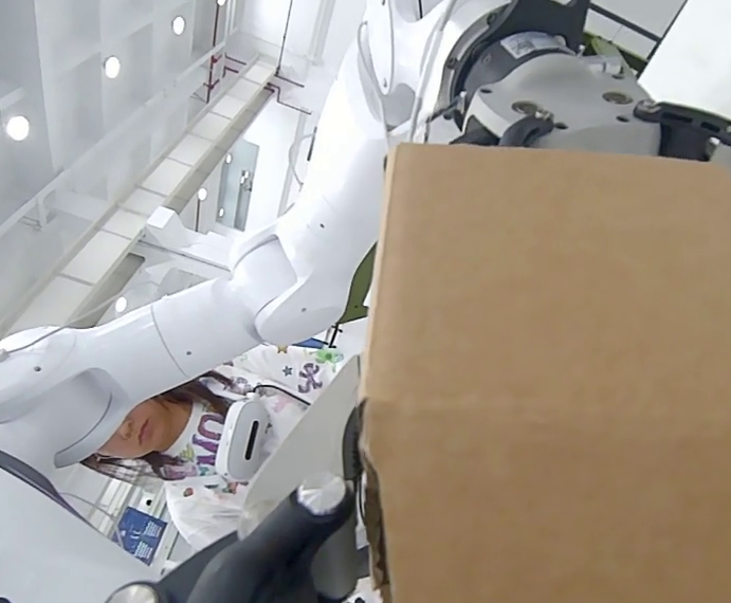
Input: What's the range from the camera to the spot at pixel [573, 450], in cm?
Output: Somewhere near 6.5 centimeters.
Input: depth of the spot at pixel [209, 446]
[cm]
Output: 95.8 centimeters or so.
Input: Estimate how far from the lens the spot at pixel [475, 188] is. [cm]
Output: Roughly 11.6 centimeters.
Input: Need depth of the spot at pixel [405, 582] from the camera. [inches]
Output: Looks like 2.3 inches.
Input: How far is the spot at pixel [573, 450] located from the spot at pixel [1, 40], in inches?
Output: They're about 233.9 inches apart.
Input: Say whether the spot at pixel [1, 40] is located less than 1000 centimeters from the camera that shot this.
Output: yes
